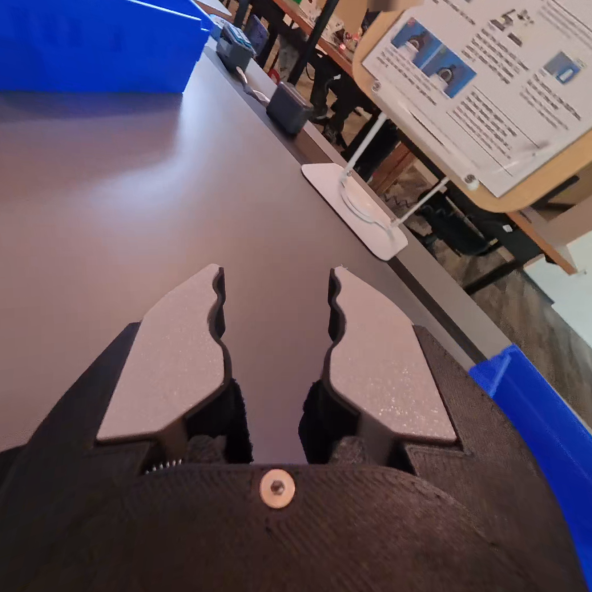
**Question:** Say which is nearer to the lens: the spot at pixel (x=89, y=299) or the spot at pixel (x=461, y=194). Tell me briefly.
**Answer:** The spot at pixel (x=89, y=299) sits closer.

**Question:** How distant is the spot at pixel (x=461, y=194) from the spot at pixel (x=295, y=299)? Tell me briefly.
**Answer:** I'd say 161.5 centimeters.

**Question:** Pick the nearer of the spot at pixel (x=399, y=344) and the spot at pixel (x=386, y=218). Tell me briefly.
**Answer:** It looks like the spot at pixel (x=399, y=344) is nearer.

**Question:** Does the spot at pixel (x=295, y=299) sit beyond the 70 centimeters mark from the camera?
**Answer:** Nope

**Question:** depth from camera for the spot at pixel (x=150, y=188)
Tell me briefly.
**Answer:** It's about 29.3 centimeters away.

